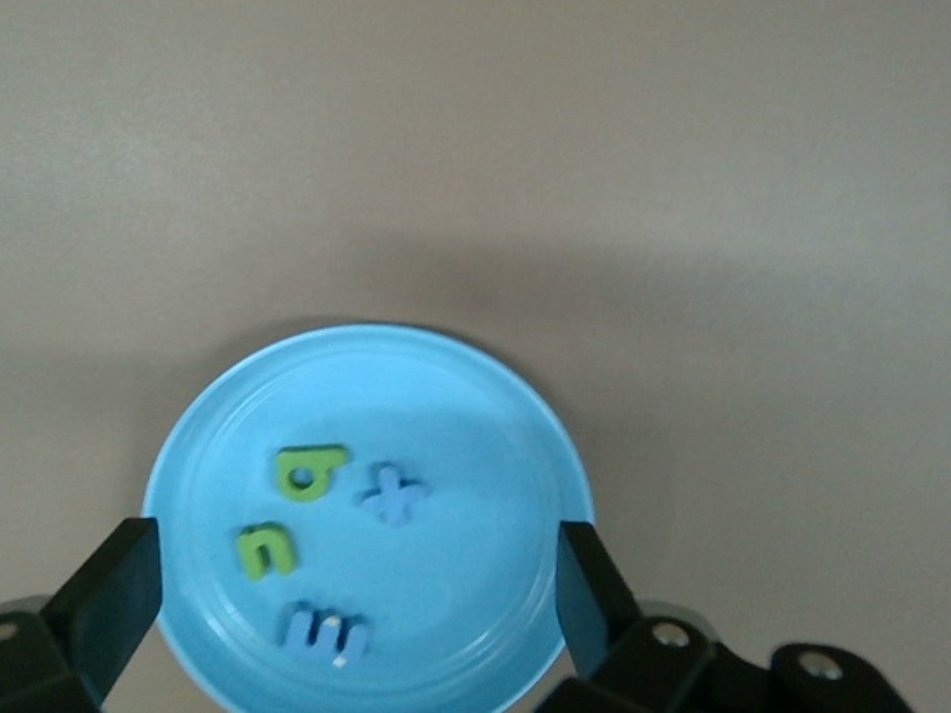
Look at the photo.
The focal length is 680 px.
The lateral and vertical move bringing the gripper in line with the blue plate seen at [385, 586] is 0.3 centimeters right and 8.6 centimeters down.
The side offset from the fingertips to the green letter seen at [303, 477] works out to 3.5 centimeters left.
Only counting the approach direction, the blue plate seen at [385, 586] is forward of the fingertip plane by 14.9 centimeters.
